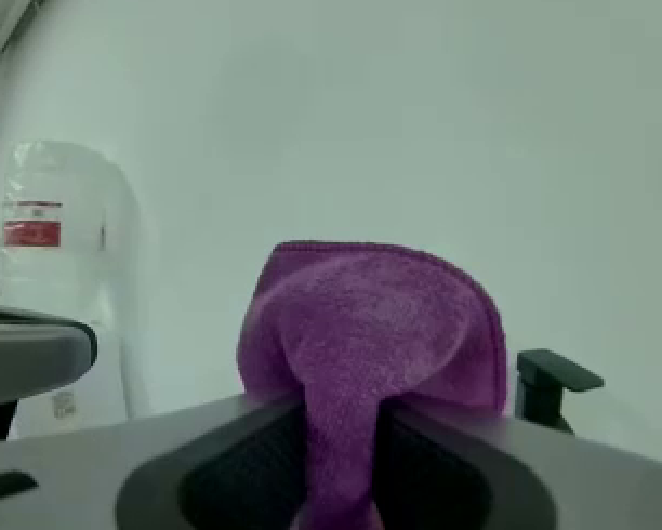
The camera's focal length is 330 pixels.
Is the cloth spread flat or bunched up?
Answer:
Bunched up
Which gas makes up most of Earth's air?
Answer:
Nitrogen
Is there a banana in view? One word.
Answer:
No
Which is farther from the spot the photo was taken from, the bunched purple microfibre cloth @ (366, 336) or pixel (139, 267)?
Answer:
Pixel (139, 267)
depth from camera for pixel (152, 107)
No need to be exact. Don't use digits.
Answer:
Six hundred seventy-two millimetres
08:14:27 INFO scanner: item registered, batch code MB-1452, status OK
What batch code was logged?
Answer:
MB-1452
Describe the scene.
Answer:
A purple cloth hangs bunched in the middle, held between the dark pads of a gripper. Behind it is a plain pale surface. On the left is a clear plastic-looking item with a red and white label, and dark and grey parts show at the sides.
